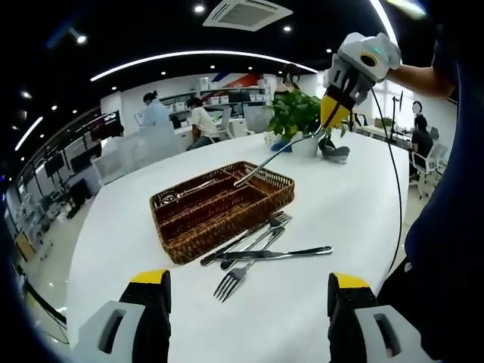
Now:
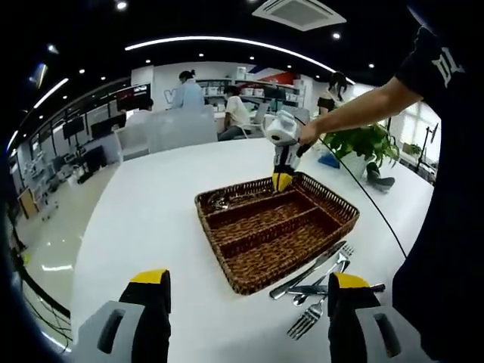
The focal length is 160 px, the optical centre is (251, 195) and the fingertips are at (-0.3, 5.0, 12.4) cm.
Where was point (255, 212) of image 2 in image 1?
[197, 201]
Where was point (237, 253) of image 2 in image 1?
[178, 234]
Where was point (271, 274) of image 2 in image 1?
[200, 245]
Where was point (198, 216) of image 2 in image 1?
[152, 213]
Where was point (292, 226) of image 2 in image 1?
[225, 205]
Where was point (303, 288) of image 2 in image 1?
[230, 254]
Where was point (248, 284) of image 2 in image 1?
[181, 255]
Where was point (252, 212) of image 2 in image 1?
[195, 201]
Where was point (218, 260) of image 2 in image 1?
[161, 240]
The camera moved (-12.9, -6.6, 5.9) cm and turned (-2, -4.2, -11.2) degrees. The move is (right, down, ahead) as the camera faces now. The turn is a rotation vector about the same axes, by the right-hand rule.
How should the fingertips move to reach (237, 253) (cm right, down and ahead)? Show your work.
In image 1: (178, 234)
Lens distortion: too large to triangulate
Estimated depth: about 29.2 cm
Right of the camera: about -2.7 cm
Down from the camera: about 11.2 cm
Offset = (right, down, depth) - fingertips = (-2.7, 11.2, 29.2) - (-0.3, 5.0, 12.4) = (-2.4, 6.2, 16.8) cm
Between the fingers? no
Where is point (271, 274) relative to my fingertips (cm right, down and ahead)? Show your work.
In image 1: (200, 245)
Lens distortion: too large to triangulate
Estimated depth: about 22.2 cm
Right of the camera: about 3.1 cm
Down from the camera: about 12.2 cm
Offset = (right, down, depth) - fingertips = (3.1, 12.2, 22.2) - (-0.3, 5.0, 12.4) = (3.4, 7.2, 9.8) cm
Between the fingers? no
